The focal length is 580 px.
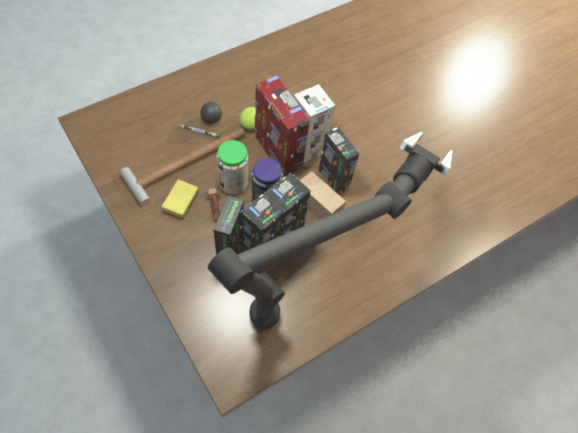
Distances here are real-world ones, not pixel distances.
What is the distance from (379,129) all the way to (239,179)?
1.451 ft

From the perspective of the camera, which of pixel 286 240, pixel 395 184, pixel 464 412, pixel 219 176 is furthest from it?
pixel 464 412

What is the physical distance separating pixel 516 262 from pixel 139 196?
4.735ft

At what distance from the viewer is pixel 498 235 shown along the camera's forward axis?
4.795 ft

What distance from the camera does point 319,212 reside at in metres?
1.42

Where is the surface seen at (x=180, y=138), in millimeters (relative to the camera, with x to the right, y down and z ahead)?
(-289, -208, 1545)

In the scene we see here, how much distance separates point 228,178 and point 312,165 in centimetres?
24.6

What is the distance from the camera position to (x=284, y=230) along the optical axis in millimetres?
1290

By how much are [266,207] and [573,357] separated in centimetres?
139.6

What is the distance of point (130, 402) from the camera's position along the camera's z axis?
183.6 centimetres

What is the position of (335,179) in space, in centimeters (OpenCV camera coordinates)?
(11.6, -9.1, 145.4)

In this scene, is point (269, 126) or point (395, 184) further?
point (269, 126)

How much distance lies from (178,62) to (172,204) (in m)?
1.32

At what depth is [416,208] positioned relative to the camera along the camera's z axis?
1485mm

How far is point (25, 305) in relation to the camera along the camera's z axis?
1.97 m

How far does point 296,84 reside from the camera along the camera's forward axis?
1.66 metres

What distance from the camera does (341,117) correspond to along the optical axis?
1615 millimetres

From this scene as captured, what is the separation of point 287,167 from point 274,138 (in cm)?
8.3

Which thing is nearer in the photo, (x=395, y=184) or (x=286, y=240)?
(x=286, y=240)

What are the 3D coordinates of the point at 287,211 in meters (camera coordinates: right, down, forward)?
(-0.003, -0.010, 1.218)

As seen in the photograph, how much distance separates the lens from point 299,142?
1402 mm

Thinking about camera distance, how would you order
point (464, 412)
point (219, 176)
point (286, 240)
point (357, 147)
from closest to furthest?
point (286, 240), point (219, 176), point (357, 147), point (464, 412)
